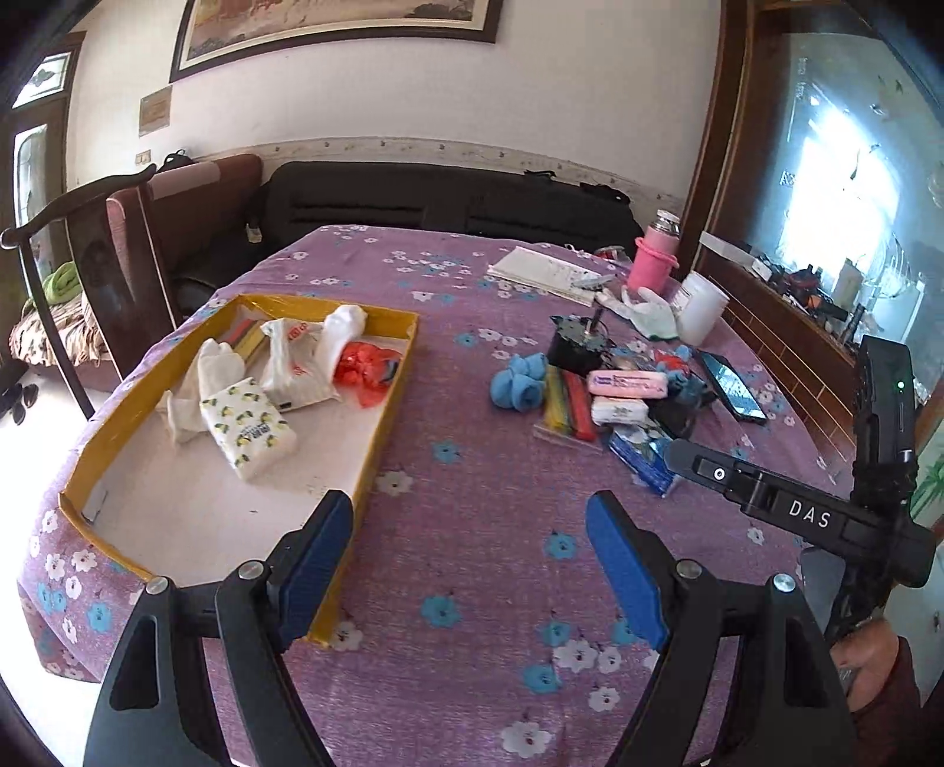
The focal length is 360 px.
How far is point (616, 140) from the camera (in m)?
1.411
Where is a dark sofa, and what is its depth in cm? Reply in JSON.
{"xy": [449, 200], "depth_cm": 145.9}
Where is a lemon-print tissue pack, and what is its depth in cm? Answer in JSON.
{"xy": [247, 428], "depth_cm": 22.8}
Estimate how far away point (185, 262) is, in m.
1.048
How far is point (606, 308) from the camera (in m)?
0.574
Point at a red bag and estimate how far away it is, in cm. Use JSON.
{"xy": [366, 372], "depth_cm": 31.0}
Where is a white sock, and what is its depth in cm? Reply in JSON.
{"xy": [339, 330], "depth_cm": 32.6}
